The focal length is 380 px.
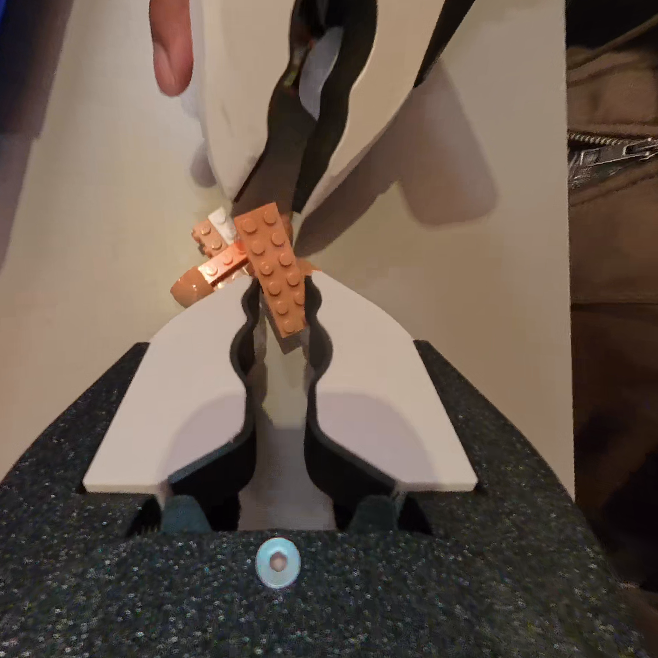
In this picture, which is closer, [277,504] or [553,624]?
[553,624]

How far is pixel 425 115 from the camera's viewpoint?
0.636ft

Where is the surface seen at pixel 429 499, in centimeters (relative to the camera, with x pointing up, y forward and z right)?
(-2.7, 6.6, 1.5)

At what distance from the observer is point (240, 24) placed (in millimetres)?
89

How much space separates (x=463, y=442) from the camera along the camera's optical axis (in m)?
0.075

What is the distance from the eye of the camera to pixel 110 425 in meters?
0.069

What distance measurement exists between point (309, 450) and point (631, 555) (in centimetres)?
28.3

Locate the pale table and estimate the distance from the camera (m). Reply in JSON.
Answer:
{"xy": [86, 343], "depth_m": 0.152}

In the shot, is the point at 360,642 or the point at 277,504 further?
the point at 277,504

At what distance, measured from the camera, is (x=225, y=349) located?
0.090 m

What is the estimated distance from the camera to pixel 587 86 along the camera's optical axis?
0.768ft

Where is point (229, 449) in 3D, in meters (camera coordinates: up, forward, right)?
(-0.022, 0.069, -0.019)

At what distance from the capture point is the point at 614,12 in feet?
0.823

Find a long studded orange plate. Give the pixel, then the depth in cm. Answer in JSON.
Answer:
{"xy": [272, 276], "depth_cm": 13.5}

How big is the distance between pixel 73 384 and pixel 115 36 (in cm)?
17.0

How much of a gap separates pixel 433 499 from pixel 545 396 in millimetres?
150

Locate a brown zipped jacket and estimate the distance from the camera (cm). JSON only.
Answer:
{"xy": [648, 222], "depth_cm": 20.3}

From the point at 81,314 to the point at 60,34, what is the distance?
0.457 ft

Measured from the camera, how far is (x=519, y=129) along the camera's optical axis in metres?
0.203
